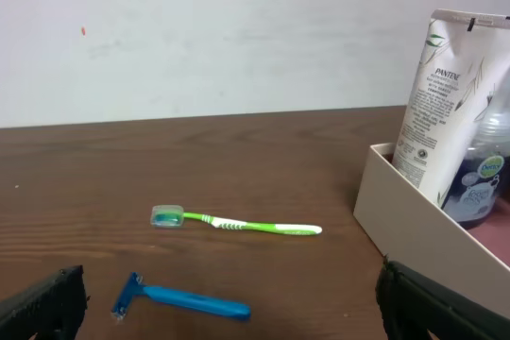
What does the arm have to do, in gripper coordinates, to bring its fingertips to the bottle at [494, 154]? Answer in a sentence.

In gripper coordinates, the offset from the fingertips to the bottle at [494, 154] is 24.0 centimeters right, 3.3 centimeters down and 17.9 centimeters forward.

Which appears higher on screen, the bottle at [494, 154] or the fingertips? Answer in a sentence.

In the picture, the bottle at [494, 154] appears higher than the fingertips.

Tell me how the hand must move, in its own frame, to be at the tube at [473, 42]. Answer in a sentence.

The fingertips will meet the tube at [473, 42] after a gripper-frame move of 17.3 centimeters right, 6.0 centimeters up and 15.9 centimeters forward.

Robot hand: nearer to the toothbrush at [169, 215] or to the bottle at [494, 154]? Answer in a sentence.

When the toothbrush at [169, 215] and the bottle at [494, 154] are compared by distance to the fingertips, the closer is the toothbrush.

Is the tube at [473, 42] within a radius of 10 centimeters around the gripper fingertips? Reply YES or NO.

NO.

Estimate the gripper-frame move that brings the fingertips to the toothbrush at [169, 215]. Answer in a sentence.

The fingertips will meet the toothbrush at [169, 215] after a gripper-frame move of 6.3 centimeters left, 12.7 centimeters down and 21.9 centimeters forward.

